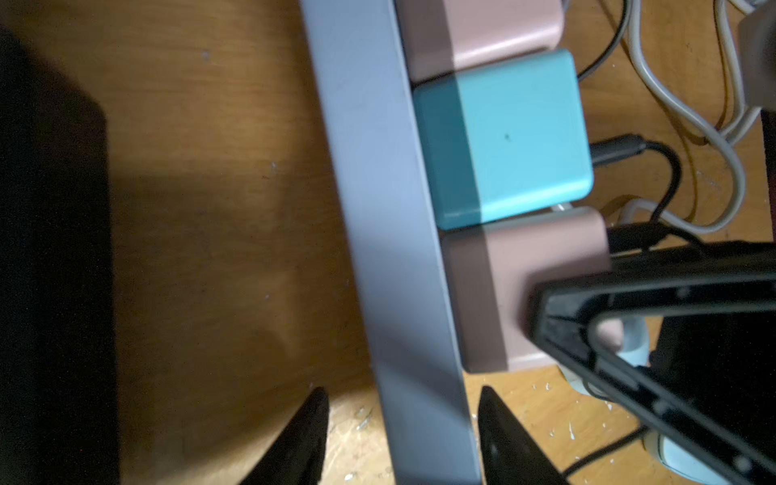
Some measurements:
left-right and up-down from the tool axis to the pink charger at (456, 34): 0.7 inches right, 4.1 inches up
approach-axis distance from fingertips to the pink charger at (456, 34): 1.4 inches
